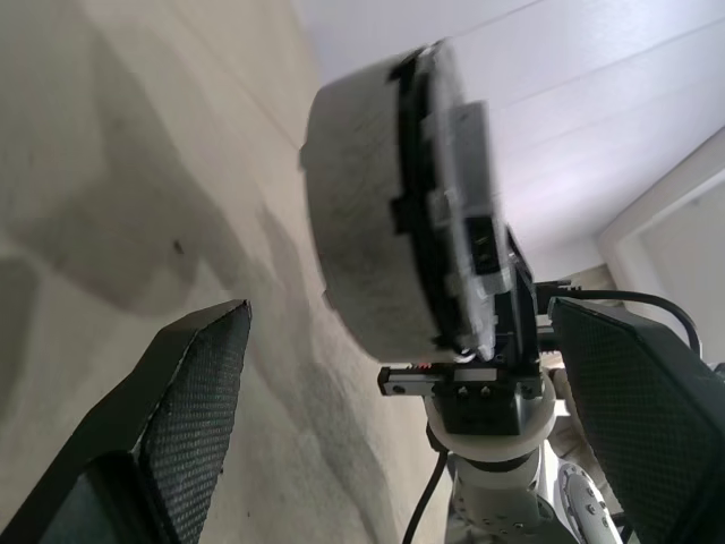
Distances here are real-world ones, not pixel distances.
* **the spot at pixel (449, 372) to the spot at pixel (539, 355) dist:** 0.04 m
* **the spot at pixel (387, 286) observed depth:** 0.10 m
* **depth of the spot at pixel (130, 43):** 0.16 m
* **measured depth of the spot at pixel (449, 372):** 0.19 m
